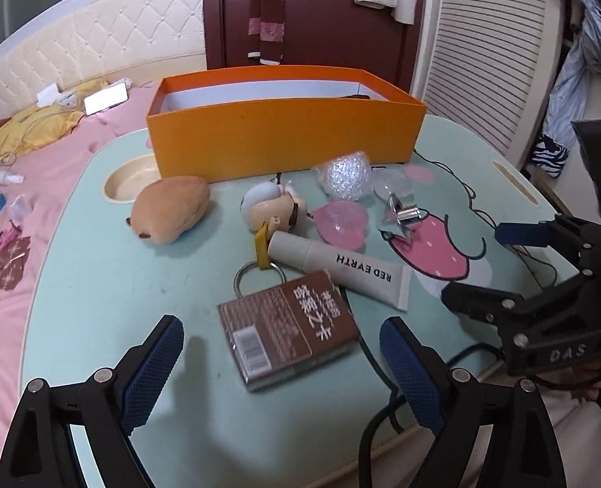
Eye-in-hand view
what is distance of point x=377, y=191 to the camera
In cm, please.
It's roughly 21.2 cm from the lens.

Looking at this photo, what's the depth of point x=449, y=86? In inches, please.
It's 28.4 in away.

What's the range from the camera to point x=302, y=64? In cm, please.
I'd say 81.7 cm.

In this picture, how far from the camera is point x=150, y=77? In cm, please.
The camera is 73.2 cm from point x=150, y=77.

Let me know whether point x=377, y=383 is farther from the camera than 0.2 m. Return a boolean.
false

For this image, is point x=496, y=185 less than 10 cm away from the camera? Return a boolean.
false

